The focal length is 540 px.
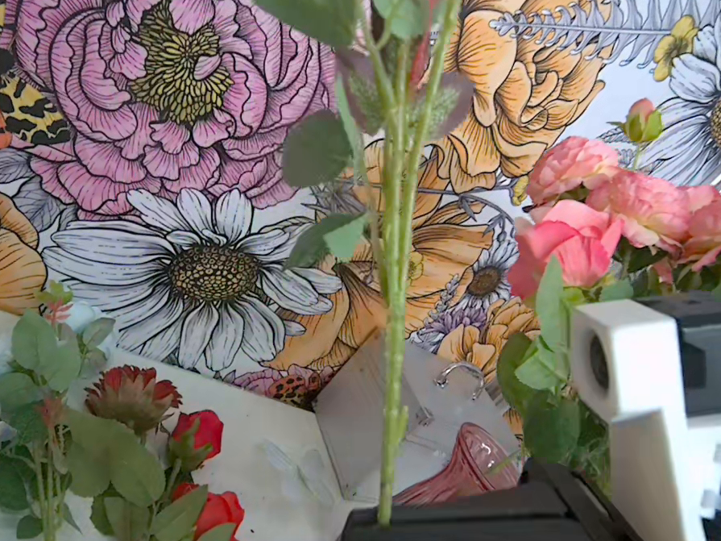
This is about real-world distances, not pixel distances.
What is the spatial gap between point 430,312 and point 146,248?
41.4cm

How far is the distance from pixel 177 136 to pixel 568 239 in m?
0.367

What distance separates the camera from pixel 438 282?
778mm

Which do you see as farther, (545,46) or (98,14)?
(545,46)

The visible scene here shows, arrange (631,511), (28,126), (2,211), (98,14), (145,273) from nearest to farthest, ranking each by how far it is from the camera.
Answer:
1. (631,511)
2. (98,14)
3. (28,126)
4. (2,211)
5. (145,273)

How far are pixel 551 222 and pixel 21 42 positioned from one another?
0.434m

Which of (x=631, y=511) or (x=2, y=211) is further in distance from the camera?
(x=2, y=211)

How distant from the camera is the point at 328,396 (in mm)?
807

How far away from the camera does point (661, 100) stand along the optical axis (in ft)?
2.374

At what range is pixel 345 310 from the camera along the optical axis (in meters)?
0.744

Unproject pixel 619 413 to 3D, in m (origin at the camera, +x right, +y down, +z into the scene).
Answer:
(0.079, 0.041, 0.169)

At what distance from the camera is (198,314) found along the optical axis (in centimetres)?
66.0

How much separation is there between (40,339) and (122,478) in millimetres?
134

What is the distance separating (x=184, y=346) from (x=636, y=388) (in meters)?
0.604

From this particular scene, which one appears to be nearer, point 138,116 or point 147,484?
point 147,484

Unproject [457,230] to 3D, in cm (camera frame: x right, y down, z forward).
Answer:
(12.6, -5.0, 73.2)

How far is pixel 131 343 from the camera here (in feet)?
2.135

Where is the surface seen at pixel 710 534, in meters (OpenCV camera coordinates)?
(0.120, 0.085, 0.190)

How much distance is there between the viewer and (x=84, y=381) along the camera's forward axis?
531 mm

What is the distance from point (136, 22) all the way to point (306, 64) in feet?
0.513

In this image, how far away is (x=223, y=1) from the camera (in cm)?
47.1

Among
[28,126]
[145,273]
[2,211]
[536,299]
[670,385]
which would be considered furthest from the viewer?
[145,273]

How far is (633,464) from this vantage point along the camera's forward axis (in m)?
0.184
